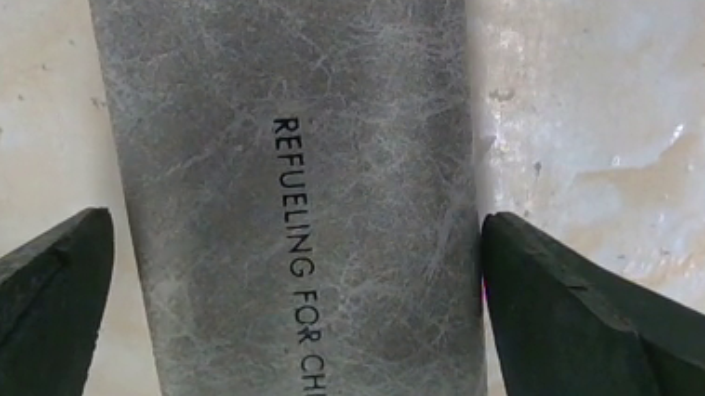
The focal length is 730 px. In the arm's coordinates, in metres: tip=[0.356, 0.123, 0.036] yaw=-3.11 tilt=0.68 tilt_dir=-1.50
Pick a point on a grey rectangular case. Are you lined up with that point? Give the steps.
Grey rectangular case: at (289, 179)
Spot straight below the gripper: (297, 225)
Gap right in the picture ≈ -0.001 m
Gap up in the picture ≈ 0.013 m
Picture right, in the arm's axes = (cos(yaw), sin(yaw)) = (cos(-3.11), sin(-3.11)) = (-1.000, -0.032)
Picture up, in the arm's axes = (-sin(yaw), cos(yaw)) = (0.032, -1.000)
Move = gap right × picture right + gap up × picture up = -0.001 × (-1.000, -0.032) + 0.013 × (0.032, -1.000) = (0.001, -0.013) m
Target = tip + move = (0.356, 0.123) + (0.001, -0.013) = (0.357, 0.110) m
Length of the move = √(0.001² + (-0.013)²) = 0.013 m
Lined up (within 0.02 m)? 0.013 < 0.02, so yes
